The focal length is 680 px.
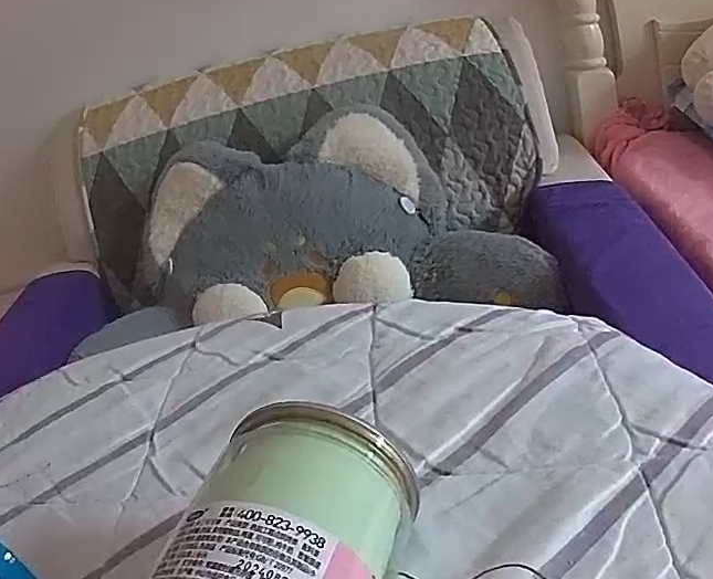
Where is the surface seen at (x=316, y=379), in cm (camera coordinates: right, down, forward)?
(-1.9, 4.4, 33.1)

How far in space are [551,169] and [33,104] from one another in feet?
2.817

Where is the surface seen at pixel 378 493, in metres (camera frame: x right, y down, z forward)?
(0.007, 0.058, 0.191)

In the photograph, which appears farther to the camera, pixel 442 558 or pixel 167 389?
pixel 167 389

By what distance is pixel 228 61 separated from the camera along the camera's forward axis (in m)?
1.069

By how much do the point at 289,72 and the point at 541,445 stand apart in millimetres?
837

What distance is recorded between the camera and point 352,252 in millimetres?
832

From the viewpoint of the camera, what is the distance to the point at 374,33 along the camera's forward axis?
3.336ft

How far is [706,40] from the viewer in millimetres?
922

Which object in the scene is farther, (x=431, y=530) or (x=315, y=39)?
(x=315, y=39)

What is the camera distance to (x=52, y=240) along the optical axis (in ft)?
3.976

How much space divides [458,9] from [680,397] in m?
0.917

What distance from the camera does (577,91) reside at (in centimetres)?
103.5

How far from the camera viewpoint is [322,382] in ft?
1.076

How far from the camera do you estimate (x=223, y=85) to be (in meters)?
0.996

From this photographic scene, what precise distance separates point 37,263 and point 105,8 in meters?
0.521

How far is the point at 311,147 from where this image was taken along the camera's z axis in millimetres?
873

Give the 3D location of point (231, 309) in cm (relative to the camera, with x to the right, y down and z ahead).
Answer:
(-15.0, 2.4, 81.6)

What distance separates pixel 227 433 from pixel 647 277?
49.8 cm

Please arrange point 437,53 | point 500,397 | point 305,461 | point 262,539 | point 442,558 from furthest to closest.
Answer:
1. point 437,53
2. point 500,397
3. point 442,558
4. point 305,461
5. point 262,539

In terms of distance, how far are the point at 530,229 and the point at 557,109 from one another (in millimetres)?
352

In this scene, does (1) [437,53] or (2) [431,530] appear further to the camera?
(1) [437,53]

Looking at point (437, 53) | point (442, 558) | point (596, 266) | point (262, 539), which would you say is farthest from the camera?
point (437, 53)
